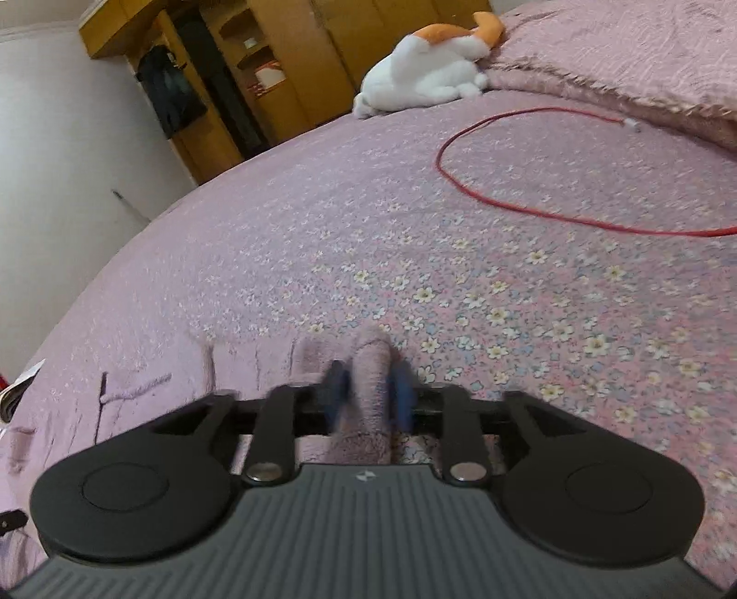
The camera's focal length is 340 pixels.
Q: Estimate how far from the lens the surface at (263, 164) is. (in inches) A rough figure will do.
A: 38
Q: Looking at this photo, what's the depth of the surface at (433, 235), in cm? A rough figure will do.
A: 25
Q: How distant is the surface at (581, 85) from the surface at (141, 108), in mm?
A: 3466
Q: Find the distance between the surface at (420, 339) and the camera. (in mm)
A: 176
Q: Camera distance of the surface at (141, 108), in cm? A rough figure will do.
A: 239
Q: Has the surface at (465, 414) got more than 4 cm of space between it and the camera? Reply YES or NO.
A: YES
